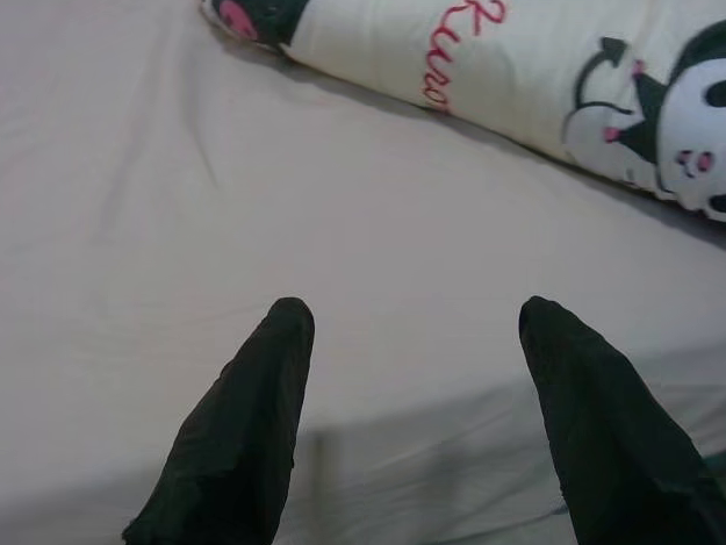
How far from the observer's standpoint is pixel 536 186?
0.33 meters

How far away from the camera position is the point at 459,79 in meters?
0.34

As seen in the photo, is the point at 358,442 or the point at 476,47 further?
the point at 476,47

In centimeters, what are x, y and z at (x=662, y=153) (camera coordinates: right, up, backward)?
(18.4, 7.3, -28.6)

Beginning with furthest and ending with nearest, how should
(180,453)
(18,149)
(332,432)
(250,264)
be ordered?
(18,149), (250,264), (332,432), (180,453)

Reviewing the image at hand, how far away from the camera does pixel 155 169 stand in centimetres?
35.3

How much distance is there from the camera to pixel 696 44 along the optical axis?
0.907 ft

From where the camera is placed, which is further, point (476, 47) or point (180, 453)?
point (476, 47)

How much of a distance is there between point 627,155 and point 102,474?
13.78 inches

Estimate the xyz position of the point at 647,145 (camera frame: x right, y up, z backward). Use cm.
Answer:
(17.6, 7.8, -28.8)

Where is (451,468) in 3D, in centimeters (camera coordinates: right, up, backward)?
(5.1, -11.4, -27.4)

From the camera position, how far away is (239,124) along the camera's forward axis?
0.39 m

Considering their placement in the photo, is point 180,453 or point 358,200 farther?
point 358,200

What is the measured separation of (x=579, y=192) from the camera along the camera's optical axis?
1.073 feet

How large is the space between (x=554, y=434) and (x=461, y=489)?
0.760 feet

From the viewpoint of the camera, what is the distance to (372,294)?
27.5 cm

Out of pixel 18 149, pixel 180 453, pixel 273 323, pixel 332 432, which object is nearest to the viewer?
pixel 180 453

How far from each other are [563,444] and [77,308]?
10.97 inches

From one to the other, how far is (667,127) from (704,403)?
169 millimetres

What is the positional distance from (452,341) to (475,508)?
12.8cm

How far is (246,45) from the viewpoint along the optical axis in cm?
47.3

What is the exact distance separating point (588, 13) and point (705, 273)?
183 mm

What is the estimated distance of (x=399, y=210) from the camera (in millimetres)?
317
